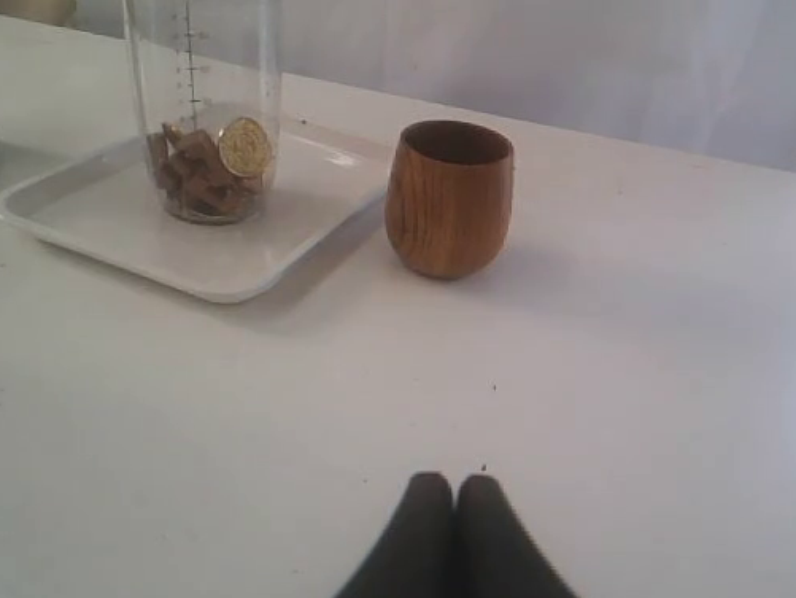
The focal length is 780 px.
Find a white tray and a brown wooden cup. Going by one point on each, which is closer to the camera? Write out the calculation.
White tray: at (116, 212), depth ≈ 49.4 cm
Brown wooden cup: at (448, 201), depth ≈ 42.3 cm
Depths: 42.3 < 49.4
Closer: brown wooden cup
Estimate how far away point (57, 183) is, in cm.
50.6
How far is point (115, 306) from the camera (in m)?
0.414
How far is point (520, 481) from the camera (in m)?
0.341
